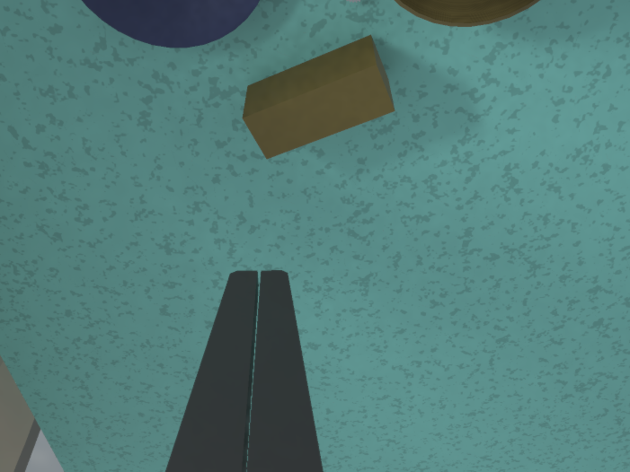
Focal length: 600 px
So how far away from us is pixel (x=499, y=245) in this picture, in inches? It's roughly 28.0 in from the lens.
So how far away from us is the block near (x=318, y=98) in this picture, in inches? It's roughly 20.3 in from the lens.
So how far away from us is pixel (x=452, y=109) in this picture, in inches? It's roughly 23.2 in from the lens.
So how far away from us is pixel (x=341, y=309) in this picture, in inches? It's roughly 30.9 in from the lens.
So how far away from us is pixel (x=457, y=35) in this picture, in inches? It's roughly 21.3 in from the lens.
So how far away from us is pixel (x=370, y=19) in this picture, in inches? It's roughly 20.8 in from the lens.
